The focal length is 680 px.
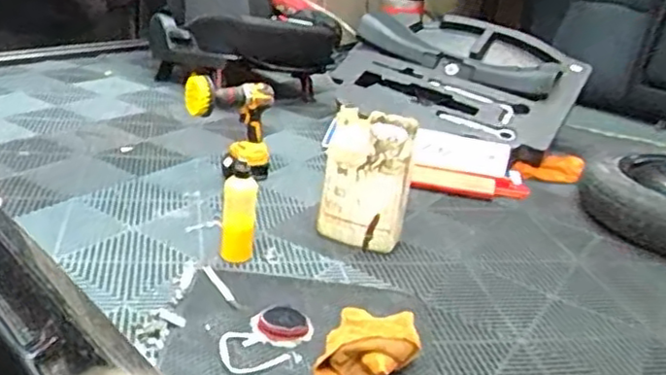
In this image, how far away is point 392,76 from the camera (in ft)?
7.41

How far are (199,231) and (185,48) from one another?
979mm

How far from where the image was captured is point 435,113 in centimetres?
211.9

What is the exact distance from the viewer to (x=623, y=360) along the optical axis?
3.853 ft

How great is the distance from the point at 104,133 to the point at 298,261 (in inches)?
29.64

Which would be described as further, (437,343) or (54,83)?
(54,83)

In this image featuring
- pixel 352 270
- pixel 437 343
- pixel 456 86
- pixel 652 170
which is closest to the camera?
pixel 437 343

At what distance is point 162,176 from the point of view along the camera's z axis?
5.512 ft

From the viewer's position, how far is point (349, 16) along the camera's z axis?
282.6 centimetres

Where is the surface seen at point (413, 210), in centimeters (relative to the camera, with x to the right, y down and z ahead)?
(18.9, 5.4, 160.7)

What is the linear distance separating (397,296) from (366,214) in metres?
0.20

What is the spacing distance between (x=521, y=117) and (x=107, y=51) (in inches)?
56.19

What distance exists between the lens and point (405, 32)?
2.24 metres

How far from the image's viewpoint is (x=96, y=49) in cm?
246.0

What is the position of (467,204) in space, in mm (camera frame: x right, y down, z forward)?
(335, 42, 1702)

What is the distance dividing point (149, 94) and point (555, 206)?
128.3 centimetres

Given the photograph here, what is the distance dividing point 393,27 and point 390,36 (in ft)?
0.21

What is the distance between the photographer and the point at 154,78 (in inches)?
89.06

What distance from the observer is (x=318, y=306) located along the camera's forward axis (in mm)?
1215

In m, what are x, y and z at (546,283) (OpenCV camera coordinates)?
(0.429, 0.192, 1.373)

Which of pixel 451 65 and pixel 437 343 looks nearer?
pixel 437 343

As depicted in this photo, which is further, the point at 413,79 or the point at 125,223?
the point at 413,79

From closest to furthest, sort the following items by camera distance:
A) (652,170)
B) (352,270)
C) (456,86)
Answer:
(352,270) < (652,170) < (456,86)
